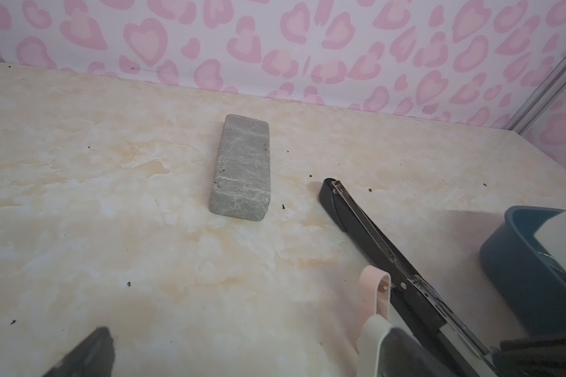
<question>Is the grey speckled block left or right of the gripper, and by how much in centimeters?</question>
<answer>0.2 cm left</answer>
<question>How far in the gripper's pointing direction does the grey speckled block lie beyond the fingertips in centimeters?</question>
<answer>21.2 cm</answer>
